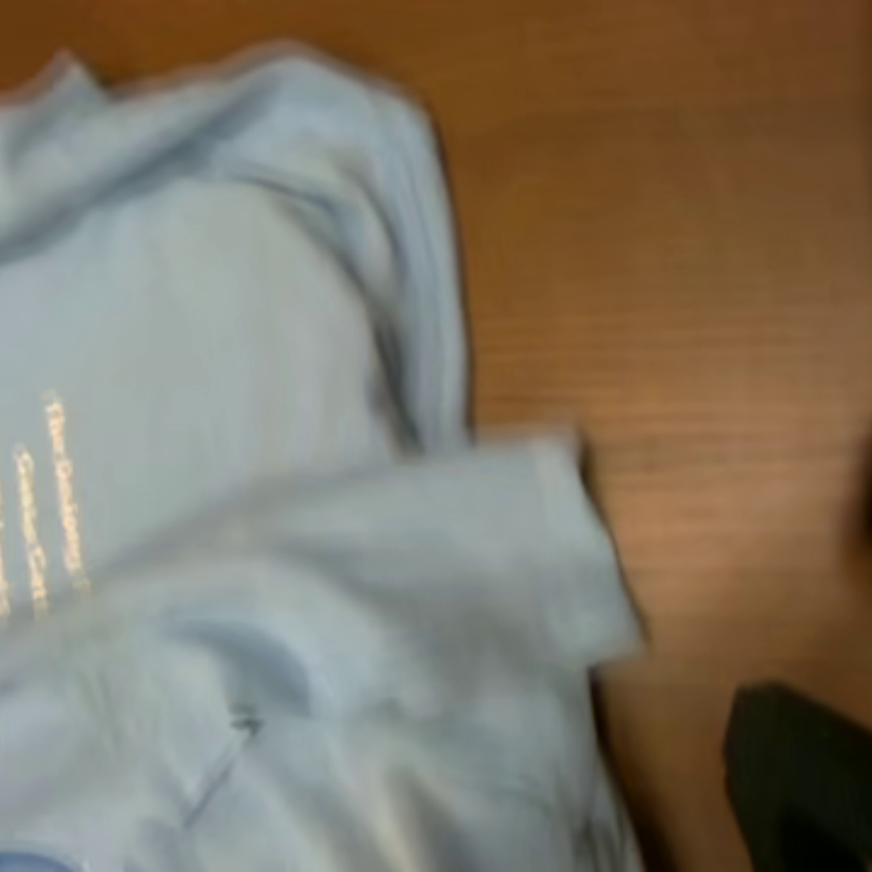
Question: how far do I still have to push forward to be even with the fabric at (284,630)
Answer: ~12.6 cm

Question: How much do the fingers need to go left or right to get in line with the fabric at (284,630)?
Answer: 2.3 cm to the left

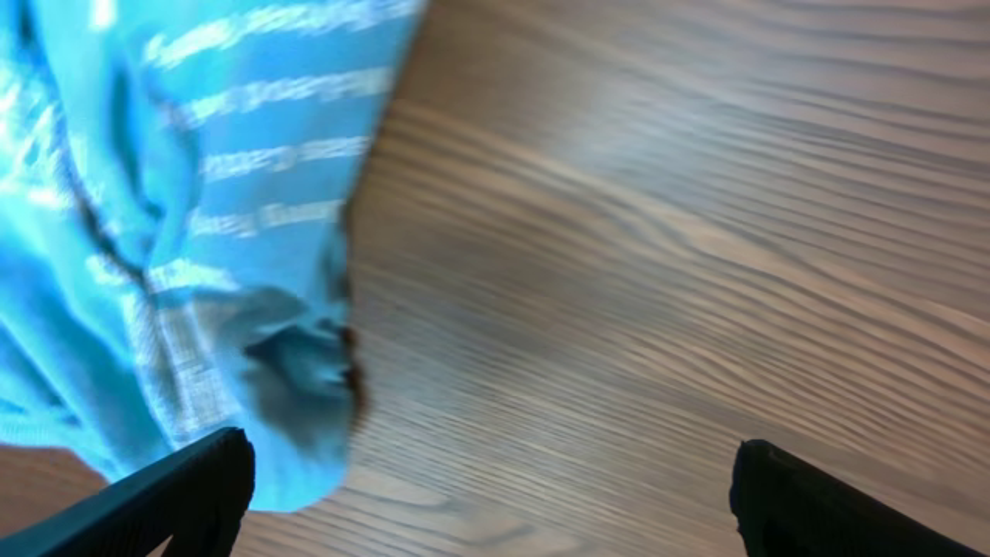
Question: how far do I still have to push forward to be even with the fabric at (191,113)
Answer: ~10.1 cm

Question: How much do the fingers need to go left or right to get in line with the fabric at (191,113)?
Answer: 10.1 cm to the left

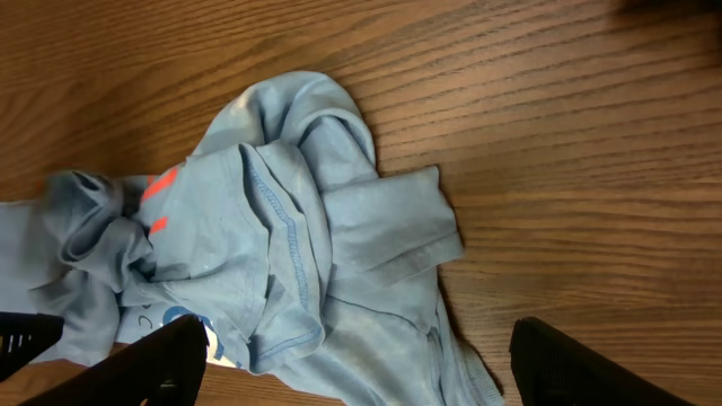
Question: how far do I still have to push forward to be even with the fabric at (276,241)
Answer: ~13.0 cm

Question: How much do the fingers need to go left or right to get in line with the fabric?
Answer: 5.2 cm to the left

